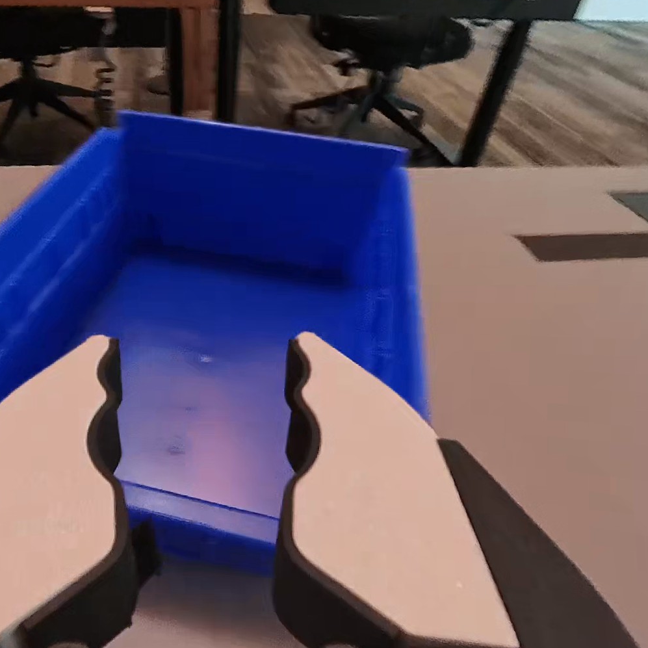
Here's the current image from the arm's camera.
Depth to the worktop located at (593, 393), please. Measure in cm. -> 40.8
which one closer to camera, the empty blue bin located at (255, 190) or the surface at (478, 71)? -> empty blue bin located at (255, 190)
Judge whether the surface at (374, 204) lies more than 55cm away from the camera. -> nope
What depth would a depth sensor at the camera report for the surface at (635, 333)? Measure in cm. -> 47.9
Which is farther away in this picture, the surface at (248, 321) or the surface at (465, 266)? -> surface at (465, 266)
Let me know whether the surface at (204, 197) is farther from the camera than 80cm. -> nope
How far is the surface at (641, 348) from where the picture was taken? Measure in cm. -> 46.6
Any idea how far the empty blue bin located at (255, 190) is from the worktop located at (593, 393)? Measure in cm. -> 27.9
